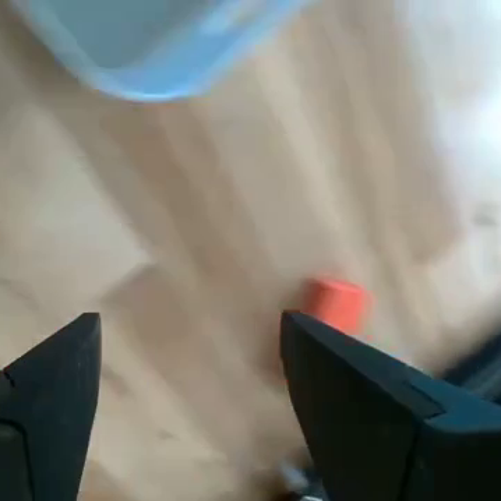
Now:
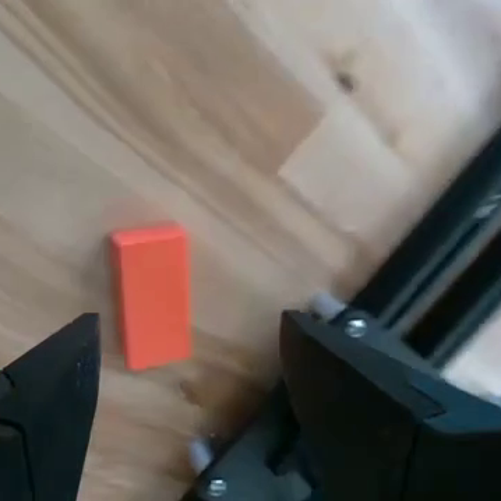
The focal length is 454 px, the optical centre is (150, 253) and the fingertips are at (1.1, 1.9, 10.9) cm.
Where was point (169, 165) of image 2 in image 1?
[366, 241]
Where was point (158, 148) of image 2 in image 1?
[365, 228]
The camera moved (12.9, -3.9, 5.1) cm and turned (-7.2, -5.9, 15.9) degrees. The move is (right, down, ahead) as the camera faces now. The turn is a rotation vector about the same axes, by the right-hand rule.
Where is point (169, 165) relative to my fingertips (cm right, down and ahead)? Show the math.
In image 1: (366, 241)
Lens distortion: small
Without the rotation = (366, 241) rotated by (7.2, 5.9, -15.9) degrees = (410, 111)
Parallax in x = 410 - 169 = 241 px
Pixels from centre = 410 - 150 = 260 px
Depth = (focal length * move right - pixels from centre * move ahead) / parallax = (454 * 12.9 - 260 * 5.1) / 241 = (5856.6 - 1326) / 241 = 4530.6 / 241 = 18.8 cm
Right of the camera = (x - centre x) * depth / focal length = (169 - 150) * 18.8 / 454 = 0.8 cm
Down from the camera = (y - centre y) * depth / focal length = (165 - 253) * 18.8 / 454 = -3.6 cm
From the fingertips = (right, down, depth) - fingertips = (0.8, -3.6, 18.8) - (1.1, 1.9, 10.9) = (-0.3, -5.5, 7.9) cm
Is that point where the fingertips would close? no
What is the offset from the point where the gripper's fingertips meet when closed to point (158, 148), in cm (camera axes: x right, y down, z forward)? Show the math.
In image 1: (365, 228)
Lens distortion: small
Without the rotation = (365, 228) rotated by (7.2, 5.9, -15.9) degrees = (406, 98)
Parallax in x = 406 - 158 = 248 px
Pixels from centre = 406 - 150 = 256 px
Depth = (focal length * move right - pixels from centre * move ahead) / parallax = (454 * 12.9 - 256 * 5.1) / 248 = (5856.6 - 1305.6) / 248 = 4551 / 248 = 18.4 cm
Right of the camera = (x - centre x) * depth / focal length = (158 - 150) * 18.4 / 454 = 0.3 cm
Down from the camera = (y - centre y) * depth / focal length = (148 - 253) * 18.4 / 454 = -4.3 cm
From the fingertips = (right, down, depth) - fingertips = (0.3, -4.3, 18.4) - (1.1, 1.9, 10.9) = (-0.8, -6.2, 7.5) cm
Is that point where the fingertips would close? no
